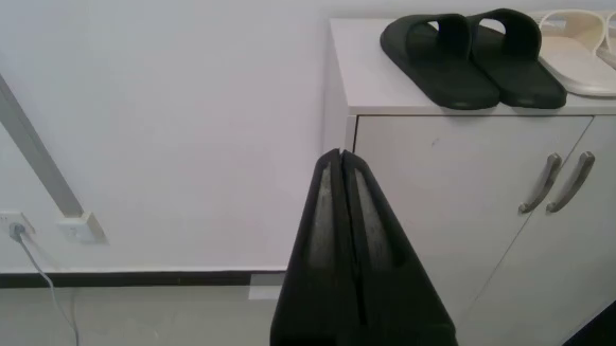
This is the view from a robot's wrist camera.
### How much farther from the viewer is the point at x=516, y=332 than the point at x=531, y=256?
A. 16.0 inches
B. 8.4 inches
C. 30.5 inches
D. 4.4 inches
B. 8.4 inches

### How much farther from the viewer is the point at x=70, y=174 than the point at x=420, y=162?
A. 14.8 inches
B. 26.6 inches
A. 14.8 inches

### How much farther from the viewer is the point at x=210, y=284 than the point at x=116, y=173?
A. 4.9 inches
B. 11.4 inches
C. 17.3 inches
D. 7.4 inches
B. 11.4 inches

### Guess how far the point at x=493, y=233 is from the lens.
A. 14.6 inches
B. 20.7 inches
B. 20.7 inches

